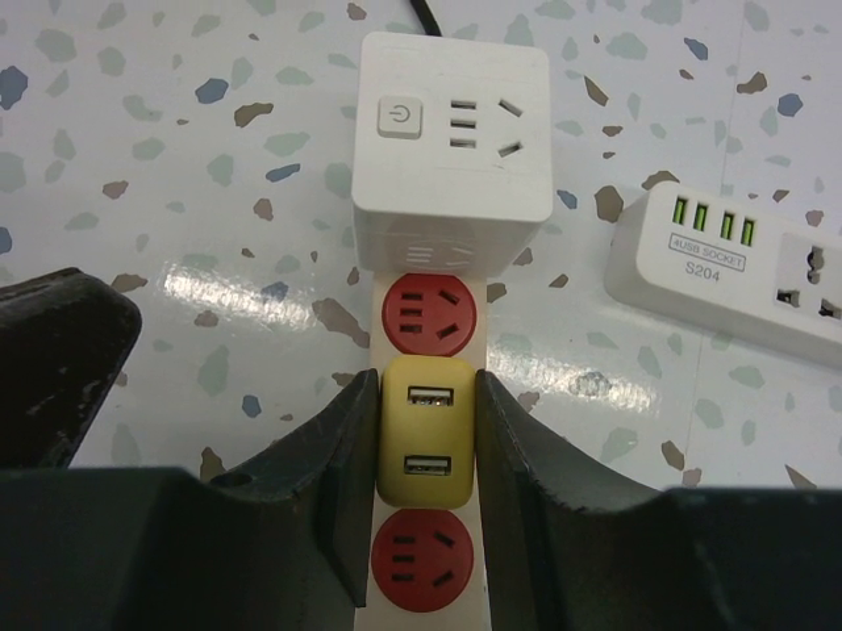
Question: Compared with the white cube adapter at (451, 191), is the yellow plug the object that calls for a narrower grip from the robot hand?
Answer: yes

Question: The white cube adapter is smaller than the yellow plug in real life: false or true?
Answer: false

